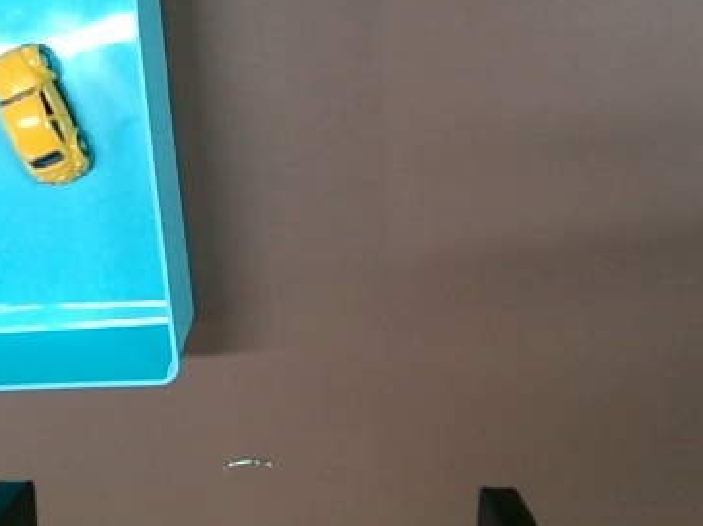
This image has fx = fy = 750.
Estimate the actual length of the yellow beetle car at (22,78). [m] about 0.102 m
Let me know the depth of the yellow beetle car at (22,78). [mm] about 549 mm
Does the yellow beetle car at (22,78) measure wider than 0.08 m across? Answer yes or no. no
